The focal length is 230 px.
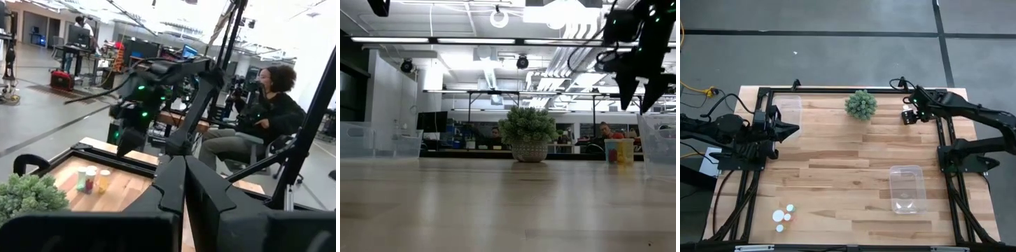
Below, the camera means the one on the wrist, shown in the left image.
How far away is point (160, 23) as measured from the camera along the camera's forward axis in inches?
184.92

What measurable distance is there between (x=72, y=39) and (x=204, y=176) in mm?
5582

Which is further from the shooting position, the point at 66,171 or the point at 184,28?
the point at 184,28

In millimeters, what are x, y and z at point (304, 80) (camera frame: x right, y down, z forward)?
(2609, -879, 4327)

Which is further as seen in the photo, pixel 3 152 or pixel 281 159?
pixel 3 152

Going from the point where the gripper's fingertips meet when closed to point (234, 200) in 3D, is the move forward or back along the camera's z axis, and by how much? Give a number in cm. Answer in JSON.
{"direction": "back", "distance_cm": 4.5}

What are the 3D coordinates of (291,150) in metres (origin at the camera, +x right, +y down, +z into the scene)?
(0.375, 0.073, 0.684)

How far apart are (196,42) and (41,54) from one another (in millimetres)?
3683

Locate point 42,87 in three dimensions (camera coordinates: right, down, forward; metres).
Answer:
(-2.719, -0.830, 4.904)

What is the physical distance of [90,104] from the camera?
14.779ft

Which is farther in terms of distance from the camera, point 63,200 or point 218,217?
point 63,200

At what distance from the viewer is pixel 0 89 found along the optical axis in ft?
11.819

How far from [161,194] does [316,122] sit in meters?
0.727

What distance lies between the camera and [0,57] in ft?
12.698

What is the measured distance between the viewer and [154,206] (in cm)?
6.1

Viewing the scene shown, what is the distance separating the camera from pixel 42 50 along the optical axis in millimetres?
5399

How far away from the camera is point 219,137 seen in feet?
6.064

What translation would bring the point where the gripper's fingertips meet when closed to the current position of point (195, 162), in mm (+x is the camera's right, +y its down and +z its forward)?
(2, -5, -13)

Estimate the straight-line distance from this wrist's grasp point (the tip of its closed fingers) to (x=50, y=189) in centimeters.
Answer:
36.3

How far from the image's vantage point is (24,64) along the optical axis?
5.158 meters

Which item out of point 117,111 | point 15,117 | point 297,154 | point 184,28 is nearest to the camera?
point 117,111

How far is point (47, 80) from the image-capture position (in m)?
5.182

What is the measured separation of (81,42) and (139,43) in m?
1.304

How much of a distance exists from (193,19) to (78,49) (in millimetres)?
2504

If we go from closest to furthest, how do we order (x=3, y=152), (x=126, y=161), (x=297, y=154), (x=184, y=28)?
(x=297, y=154), (x=126, y=161), (x=3, y=152), (x=184, y=28)

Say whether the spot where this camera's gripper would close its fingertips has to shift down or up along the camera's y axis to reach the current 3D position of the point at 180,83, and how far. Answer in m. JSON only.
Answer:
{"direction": "up", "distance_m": 0.124}

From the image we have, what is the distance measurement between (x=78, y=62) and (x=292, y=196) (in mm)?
5202
